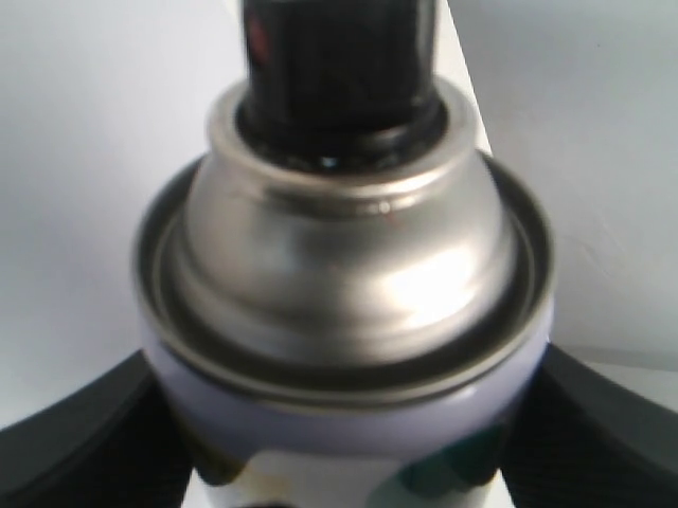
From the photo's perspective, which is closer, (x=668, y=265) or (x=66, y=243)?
(x=66, y=243)

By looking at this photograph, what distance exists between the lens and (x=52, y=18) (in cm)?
18.3

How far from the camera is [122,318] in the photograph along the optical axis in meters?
0.186

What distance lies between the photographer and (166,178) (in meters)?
0.208

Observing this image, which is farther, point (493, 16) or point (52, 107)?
point (493, 16)

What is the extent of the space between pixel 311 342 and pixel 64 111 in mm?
153

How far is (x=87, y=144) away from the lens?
0.610ft

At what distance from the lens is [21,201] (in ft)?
0.550

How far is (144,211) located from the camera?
0.649ft

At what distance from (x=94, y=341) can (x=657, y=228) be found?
0.478 metres

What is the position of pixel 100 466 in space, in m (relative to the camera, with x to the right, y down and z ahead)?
(-0.034, 0.034, 0.075)

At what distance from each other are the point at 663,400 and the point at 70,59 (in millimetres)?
568

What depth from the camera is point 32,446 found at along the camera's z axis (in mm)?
71

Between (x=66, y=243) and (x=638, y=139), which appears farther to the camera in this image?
(x=638, y=139)

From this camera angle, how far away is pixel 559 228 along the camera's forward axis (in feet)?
1.726

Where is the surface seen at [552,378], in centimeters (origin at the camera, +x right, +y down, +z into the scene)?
(3.5, 2.4, 8.6)

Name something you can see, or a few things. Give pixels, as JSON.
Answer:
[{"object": "spray can", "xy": [350, 275]}]

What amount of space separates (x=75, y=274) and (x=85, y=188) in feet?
0.099
